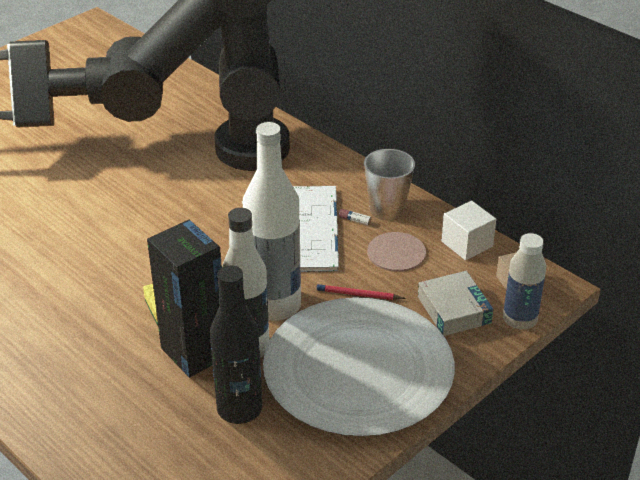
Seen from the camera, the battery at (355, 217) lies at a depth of 1.77 m.
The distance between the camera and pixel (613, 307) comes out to 2.00 m.
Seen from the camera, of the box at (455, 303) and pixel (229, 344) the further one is the box at (455, 303).
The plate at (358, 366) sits 1.53 m from the camera.
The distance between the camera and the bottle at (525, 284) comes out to 1.54 m.
